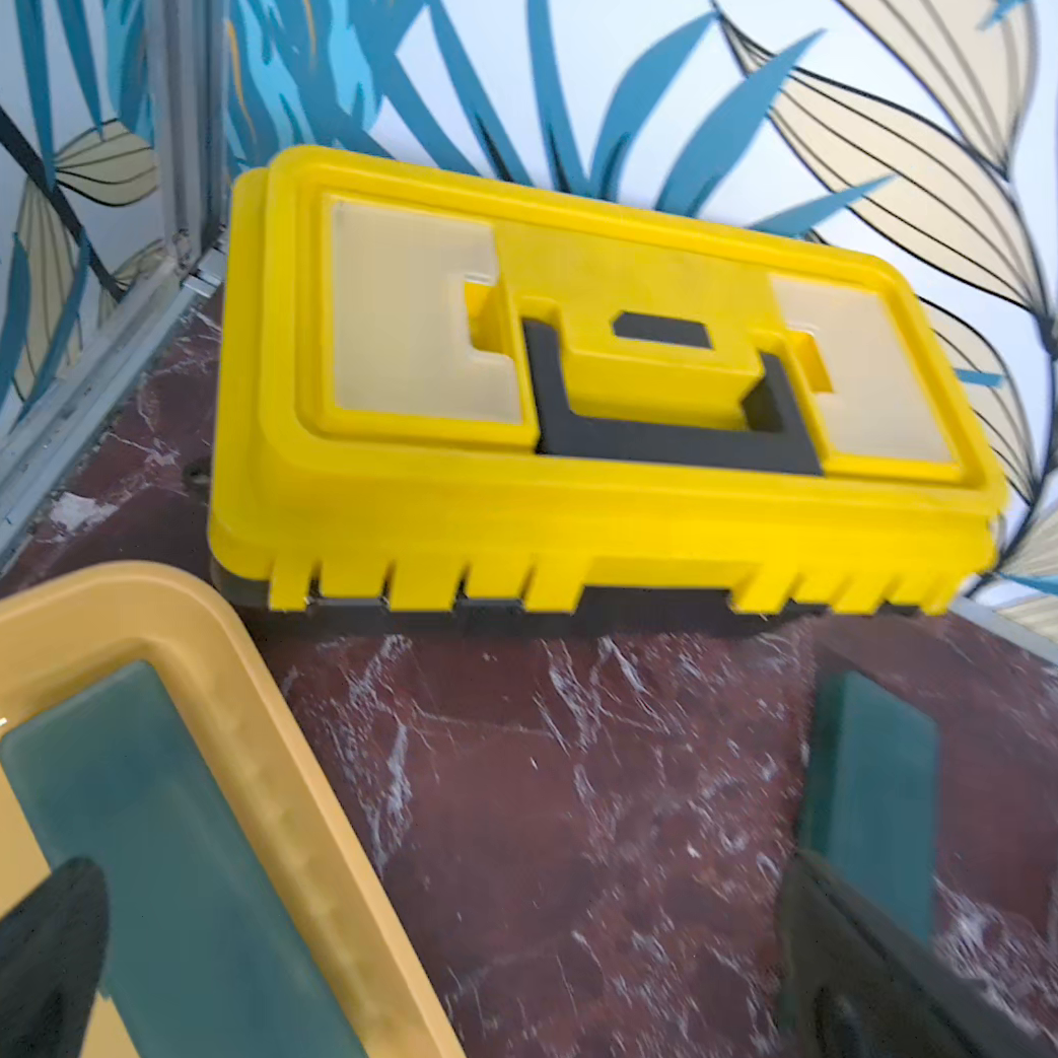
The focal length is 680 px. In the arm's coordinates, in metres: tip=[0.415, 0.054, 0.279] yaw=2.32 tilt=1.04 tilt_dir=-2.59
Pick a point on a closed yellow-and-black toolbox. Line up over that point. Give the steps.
Closed yellow-and-black toolbox: pixel (606, 384)
Where the gripper would land: (259, 913)
Offset right in the picture ≈ 0.101 m
Offset up in the picture ≈ 0.175 m
Picture right, in the arm's axes = (cos(yaw), sin(yaw)) = (cos(2.32), sin(2.32)) = (-0.681, 0.732)
Picture up, in the arm's axes = (-sin(yaw), cos(yaw)) = (-0.732, -0.681)
Move = offset right × picture right + offset up × picture up = 0.101 × (-0.681, 0.732) + 0.175 × (-0.732, -0.681) = (-0.197, -0.045) m
Target = tip + move = (0.415, 0.054) + (-0.197, -0.045) = (0.218, 0.009) m
Distance to move = √((-0.197)² + (-0.045)²) = 0.202 m
Lined up before the move (within 0.02 m)? 0.202 ≥ 0.02, so no
